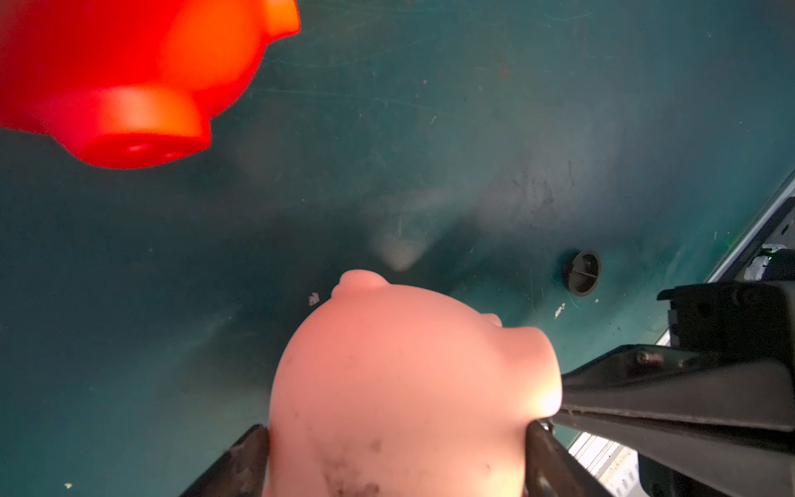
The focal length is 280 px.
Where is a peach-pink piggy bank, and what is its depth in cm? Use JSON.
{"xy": [410, 394], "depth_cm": 8.3}
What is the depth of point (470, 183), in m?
0.167
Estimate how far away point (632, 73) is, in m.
0.197
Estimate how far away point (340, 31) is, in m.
0.128
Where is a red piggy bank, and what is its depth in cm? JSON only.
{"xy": [120, 75], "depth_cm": 5.6}
